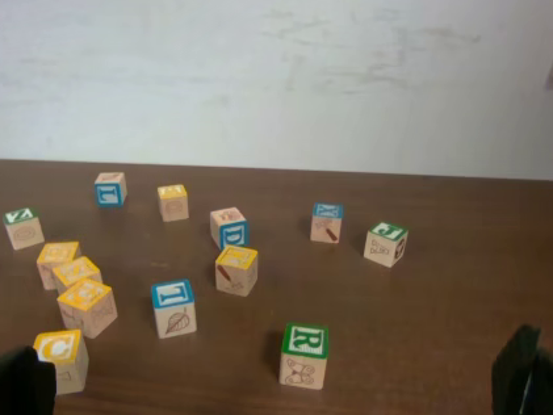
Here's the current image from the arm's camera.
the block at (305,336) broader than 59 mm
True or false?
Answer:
false
